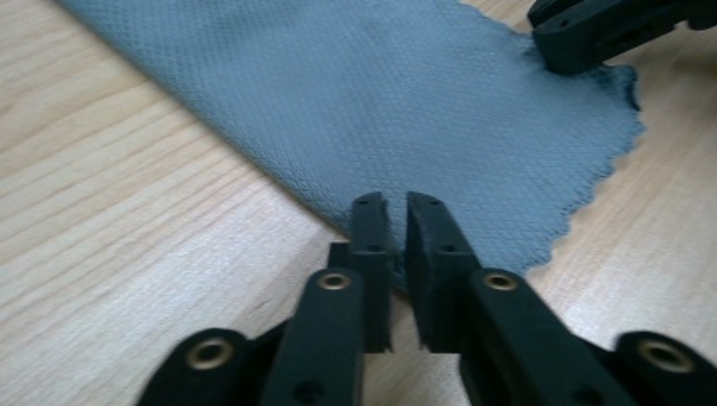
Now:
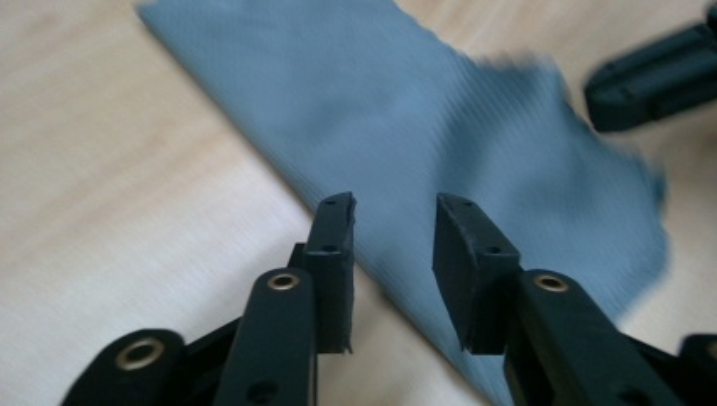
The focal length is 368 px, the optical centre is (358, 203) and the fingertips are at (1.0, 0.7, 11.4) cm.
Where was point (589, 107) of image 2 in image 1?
[533, 30]
